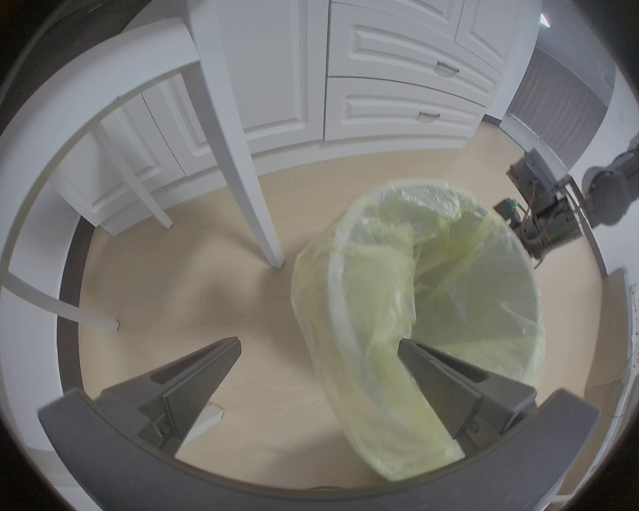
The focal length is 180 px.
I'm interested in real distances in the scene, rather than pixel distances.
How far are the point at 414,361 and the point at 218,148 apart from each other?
8.28 inches

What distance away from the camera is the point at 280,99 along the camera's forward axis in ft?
1.052

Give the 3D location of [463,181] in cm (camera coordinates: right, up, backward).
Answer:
(57.2, 29.6, -54.9)

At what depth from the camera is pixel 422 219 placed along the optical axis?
17.4 centimetres

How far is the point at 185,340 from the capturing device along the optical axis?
11.52 inches

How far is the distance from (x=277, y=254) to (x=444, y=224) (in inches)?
10.59

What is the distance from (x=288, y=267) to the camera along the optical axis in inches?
14.69

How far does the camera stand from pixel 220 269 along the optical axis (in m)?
0.367

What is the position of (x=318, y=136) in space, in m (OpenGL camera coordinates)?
(-0.003, 0.340, -0.446)

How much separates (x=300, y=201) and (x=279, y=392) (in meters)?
0.440

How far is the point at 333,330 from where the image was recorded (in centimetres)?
10.9

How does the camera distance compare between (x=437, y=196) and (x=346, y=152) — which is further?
(x=346, y=152)

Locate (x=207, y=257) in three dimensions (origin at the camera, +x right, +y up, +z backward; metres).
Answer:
(-0.267, -0.006, -0.380)

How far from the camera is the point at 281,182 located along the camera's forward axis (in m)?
0.496

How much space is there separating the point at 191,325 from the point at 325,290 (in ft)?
1.170

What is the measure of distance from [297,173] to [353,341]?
1.712 feet

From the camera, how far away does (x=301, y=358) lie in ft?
0.962

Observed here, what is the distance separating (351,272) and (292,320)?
24.2 centimetres

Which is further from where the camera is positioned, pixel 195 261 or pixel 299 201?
pixel 299 201

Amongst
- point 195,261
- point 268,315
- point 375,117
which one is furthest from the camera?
point 375,117

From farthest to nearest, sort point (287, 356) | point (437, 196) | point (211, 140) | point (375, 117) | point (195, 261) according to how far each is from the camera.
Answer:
1. point (375, 117)
2. point (195, 261)
3. point (287, 356)
4. point (437, 196)
5. point (211, 140)

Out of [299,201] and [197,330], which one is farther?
[299,201]

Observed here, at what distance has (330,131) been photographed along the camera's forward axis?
44.4 centimetres
